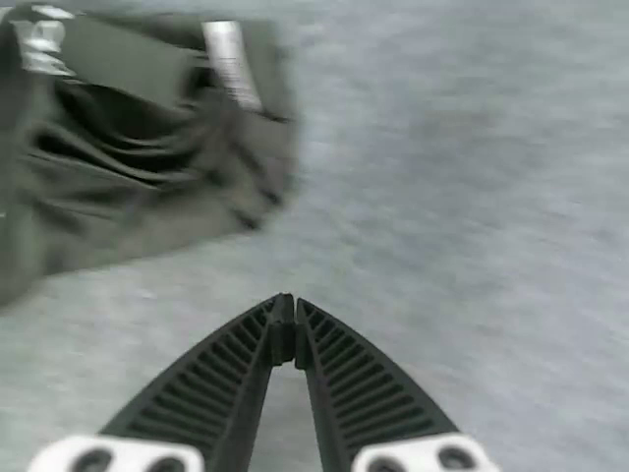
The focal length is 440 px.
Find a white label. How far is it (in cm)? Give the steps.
Position in the image: (223, 34)
Endpoints: (219, 22), (242, 106)
Apparent size = sqrt((242 - 219)^2 + (106 - 22)^2) = 87 px
True size ≈ 4.4 cm
Distance = focal length * true size / apparent size = 440 * 4.4 / 87 = 22.3 cm
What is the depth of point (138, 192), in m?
0.23
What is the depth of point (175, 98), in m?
0.22
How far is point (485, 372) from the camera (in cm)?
26.9
